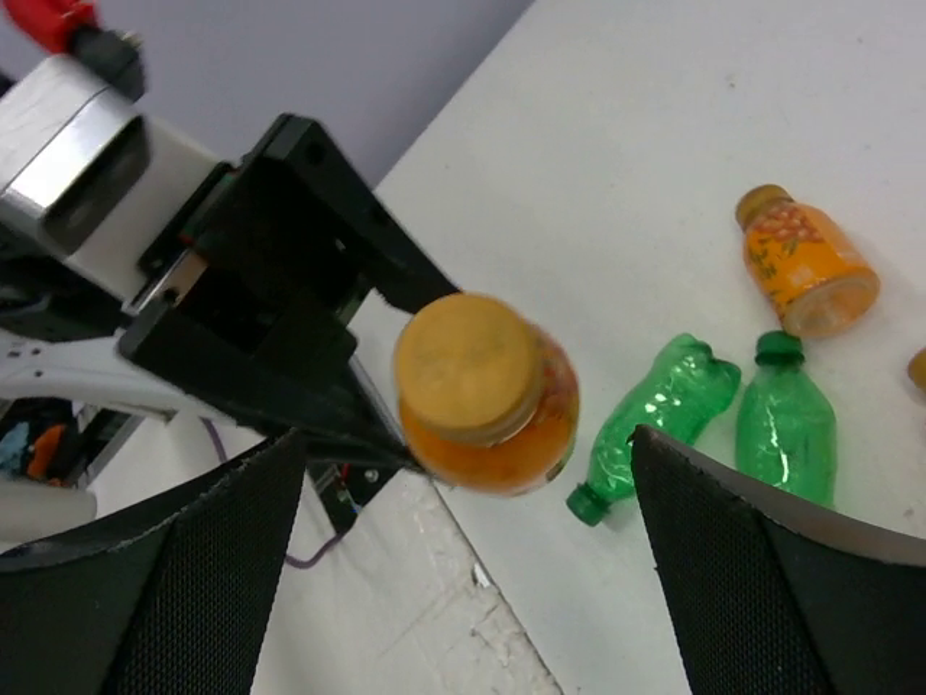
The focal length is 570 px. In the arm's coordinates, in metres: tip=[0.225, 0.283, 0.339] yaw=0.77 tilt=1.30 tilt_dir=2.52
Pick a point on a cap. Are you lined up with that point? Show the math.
Cap: pixel (468, 368)
Where the gripper would land if lowered straight down: (469, 425)
Error right in the picture: about 0.004 m
Error up in the picture: about 0.013 m
Picture right, in the arm's axes = (cos(yaw), sin(yaw)) = (cos(0.77), sin(0.77)) = (0.718, 0.696)
Picture up, in the arm's axes = (-sin(yaw), cos(yaw)) = (-0.696, 0.718)
Move = error right * picture right + error up * picture up = 0.004 * (0.718, 0.696) + 0.013 * (-0.696, 0.718) = (-0.006, 0.012) m
New position = tip + move = (0.225, 0.283) + (-0.006, 0.012) = (0.219, 0.295) m
Distance to move = sqrt((-0.006)^2 + 0.012^2) = 0.013 m
Lined up (within 0.02 m)? 0.013 < 0.02, so yes
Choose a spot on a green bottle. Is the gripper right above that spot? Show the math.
Green bottle: pixel (786, 426)
Where the gripper would land if lowered straight down: (469, 425)
Error right in the picture: about 0.057 m
Error up in the picture: about 0.053 m
Picture right, in the arm's axes = (cos(yaw), sin(yaw)) = (cos(0.77), sin(0.77)) = (0.718, 0.696)
Picture up, in the arm's axes = (-sin(yaw), cos(yaw)) = (-0.696, 0.718)
Move = error right * picture right + error up * picture up = 0.057 * (0.718, 0.696) + 0.053 * (-0.696, 0.718) = (0.004, 0.078) m
New position = tip + move = (0.225, 0.283) + (0.004, 0.078) = (0.229, 0.361) m
Distance to move = sqrt(0.004^2 + 0.078^2) = 0.078 m
Lined up (within 0.02 m)? 0.078 >= 0.02, so no
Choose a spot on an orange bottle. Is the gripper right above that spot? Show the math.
Orange bottle: pixel (805, 264)
Where the gripper would land if lowered straight down: (469, 425)
Error right in the picture: about 0.088 m
Error up in the picture: about 0.150 m
Picture right, in the arm's axes = (cos(yaw), sin(yaw)) = (cos(0.77), sin(0.77)) = (0.718, 0.696)
Picture up, in the arm's axes = (-sin(yaw), cos(yaw)) = (-0.696, 0.718)
Move = error right * picture right + error up * picture up = 0.088 * (0.718, 0.696) + 0.150 * (-0.696, 0.718) = (-0.041, 0.169) m
New position = tip + move = (0.225, 0.283) + (-0.041, 0.169) = (0.184, 0.452) m
Distance to move = sqrt((-0.041)^2 + 0.169^2) = 0.174 m
Lined up (within 0.02 m)? 0.174 >= 0.02, so no
